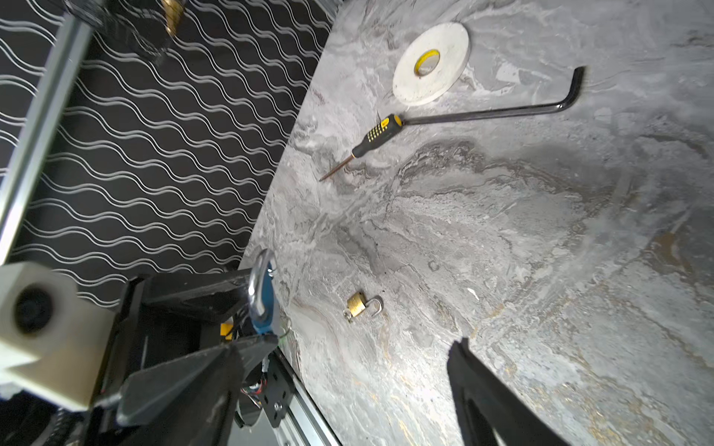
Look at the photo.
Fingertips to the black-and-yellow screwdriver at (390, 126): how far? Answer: Roughly 336 mm.
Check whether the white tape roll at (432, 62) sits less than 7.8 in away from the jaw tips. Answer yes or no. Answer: No.
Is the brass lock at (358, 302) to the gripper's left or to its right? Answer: Hmm, right.
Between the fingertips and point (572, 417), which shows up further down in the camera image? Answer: Point (572, 417) is further down in the camera image.
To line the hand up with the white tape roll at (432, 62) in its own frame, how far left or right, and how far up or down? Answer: Move the gripper 138 mm to the right and 113 mm up.
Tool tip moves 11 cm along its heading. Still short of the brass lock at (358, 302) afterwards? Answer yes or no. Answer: Yes.
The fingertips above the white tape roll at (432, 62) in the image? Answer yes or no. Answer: No.
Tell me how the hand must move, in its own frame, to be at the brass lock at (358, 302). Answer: Using the gripper's own axes, the move from the fingertips to the brass lock at (358, 302) is 22 mm to the right, 171 mm down and 200 mm forward.
